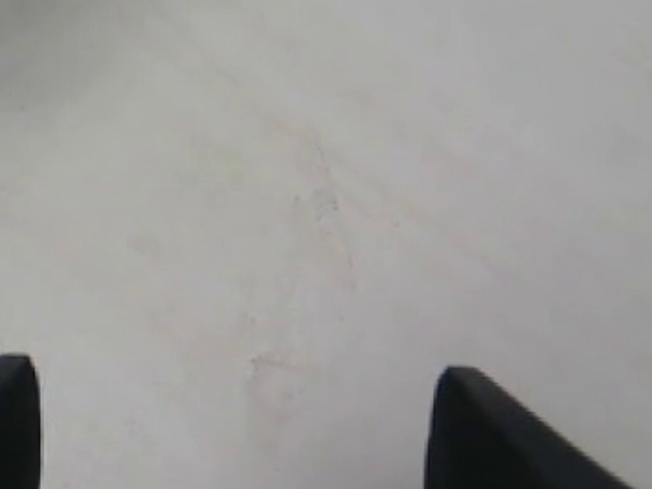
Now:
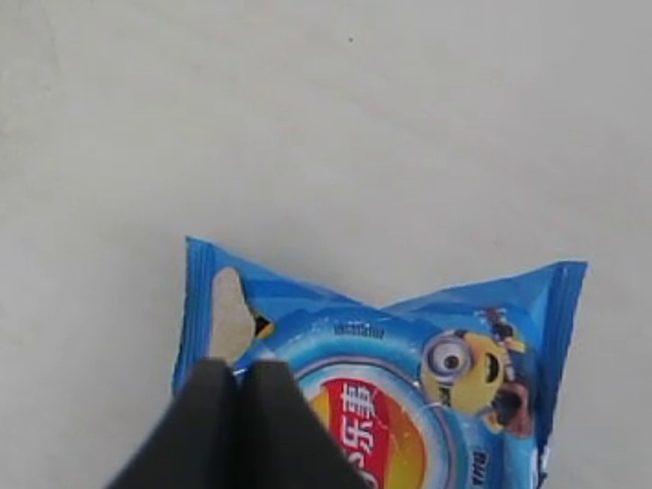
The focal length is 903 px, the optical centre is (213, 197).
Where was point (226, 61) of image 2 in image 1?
[543, 321]
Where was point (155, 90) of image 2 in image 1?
[460, 343]
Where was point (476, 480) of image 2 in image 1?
out of view
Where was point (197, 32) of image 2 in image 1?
[512, 280]
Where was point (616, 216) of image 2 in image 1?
out of view
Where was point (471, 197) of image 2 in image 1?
out of view
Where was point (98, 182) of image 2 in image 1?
[390, 445]
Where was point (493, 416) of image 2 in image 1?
out of view
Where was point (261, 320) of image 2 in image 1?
out of view
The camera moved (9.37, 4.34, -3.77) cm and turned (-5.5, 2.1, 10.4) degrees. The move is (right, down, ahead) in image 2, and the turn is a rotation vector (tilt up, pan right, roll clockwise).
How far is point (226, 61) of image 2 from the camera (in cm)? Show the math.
Match in image 1: (543, 321)
Lens distortion: small
Corrected for the turn = (543, 321) rotated by (5.5, -2.1, -10.4) degrees = (513, 176)
Shift in x = 513 - 226 = 287 px
Pixels from centre = 513 - 213 = 300 px
Depth = (focal length * move right - pixels from centre * move ahead) / shift = (903 * 9.37 - 300 * (-3.77)) / 287 = (8461.11 - (-1131)) / 287 = 9592.11 / 287 = 33.4 cm
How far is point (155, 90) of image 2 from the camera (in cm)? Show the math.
Match in image 1: (460, 343)
Lens distortion: small
Corrected for the turn = (460, 343) rotated by (5.5, -2.1, -10.4) degrees = (437, 212)
Shift in x = 437 - 155 = 282 px
Pixels from centre = 437 - 213 = 224 px
Depth = (focal length * move right - pixels from centre * move ahead) / shift = (903 * 9.37 - 224 * (-3.77)) / 282 = (8461.11 - (-844.48)) / 282 = 9305.59 / 282 = 33.0 cm
